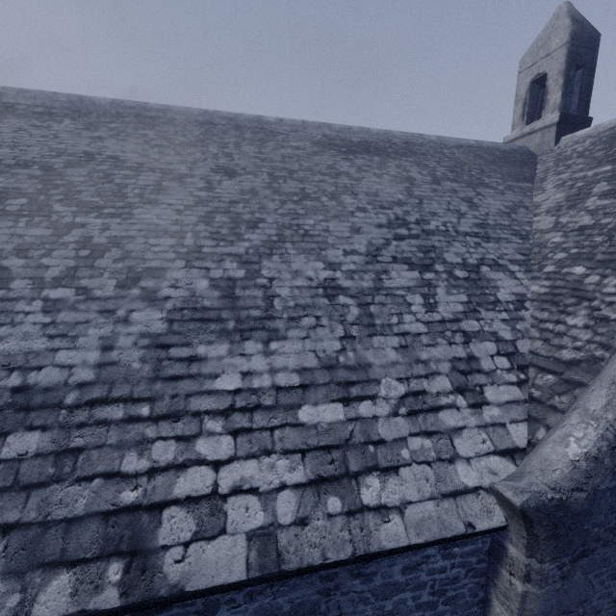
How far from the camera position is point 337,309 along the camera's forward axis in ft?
14.9

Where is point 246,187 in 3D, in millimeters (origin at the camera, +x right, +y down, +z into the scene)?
(-1208, -2388, 6090)

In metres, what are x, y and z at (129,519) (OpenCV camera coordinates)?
(-1.58, 1.87, 2.72)

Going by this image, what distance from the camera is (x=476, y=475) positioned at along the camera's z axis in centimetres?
345

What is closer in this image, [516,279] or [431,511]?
[431,511]

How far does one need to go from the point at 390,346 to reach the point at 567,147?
901cm

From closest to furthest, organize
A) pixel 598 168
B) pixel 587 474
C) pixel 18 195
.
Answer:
pixel 587 474
pixel 18 195
pixel 598 168

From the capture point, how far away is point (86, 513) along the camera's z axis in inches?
106

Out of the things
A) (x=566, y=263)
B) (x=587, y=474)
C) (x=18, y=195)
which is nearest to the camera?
(x=587, y=474)

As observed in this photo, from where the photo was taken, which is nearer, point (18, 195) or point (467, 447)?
point (467, 447)

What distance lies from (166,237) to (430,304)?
14.2ft

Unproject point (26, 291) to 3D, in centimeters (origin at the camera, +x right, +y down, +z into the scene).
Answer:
(-354, -21, 388)

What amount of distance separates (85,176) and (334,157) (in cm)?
522

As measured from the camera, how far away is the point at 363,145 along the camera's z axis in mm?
8172

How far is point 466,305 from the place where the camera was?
5.06 metres

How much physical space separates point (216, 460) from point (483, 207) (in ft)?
24.4

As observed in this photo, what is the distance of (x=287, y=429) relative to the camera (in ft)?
11.2

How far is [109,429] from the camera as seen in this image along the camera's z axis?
3117mm

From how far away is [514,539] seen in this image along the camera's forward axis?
125 inches

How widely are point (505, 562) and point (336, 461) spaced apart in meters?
2.13

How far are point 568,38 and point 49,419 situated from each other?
14555 millimetres

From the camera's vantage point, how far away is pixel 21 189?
16.6 ft

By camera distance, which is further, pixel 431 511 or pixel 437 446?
pixel 437 446
